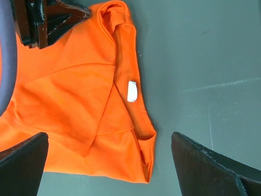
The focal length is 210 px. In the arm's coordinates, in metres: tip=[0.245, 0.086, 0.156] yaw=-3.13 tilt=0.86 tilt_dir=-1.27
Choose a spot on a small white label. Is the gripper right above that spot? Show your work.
Small white label: pixel (131, 91)
Where the gripper would land: (143, 117)
Offset right in the picture ≈ -0.016 m
Offset up in the picture ≈ 0.035 m
Picture right, in the arm's axes = (cos(yaw), sin(yaw)) = (cos(-3.13), sin(-3.13)) = (-1.000, -0.012)
Picture up, in the arm's axes = (-sin(yaw), cos(yaw)) = (0.012, -1.000)
Move = offset right × picture right + offset up × picture up = -0.016 × (-1.000, -0.012) + 0.035 × (0.012, -1.000) = (0.016, -0.035) m
Target = tip + move = (0.245, 0.086) + (0.016, -0.035) = (0.261, 0.051) m
Length of the move = √(0.016² + (-0.035)²) = 0.038 m
Lined up (within 0.02 m)? 0.038 ≥ 0.02, so no
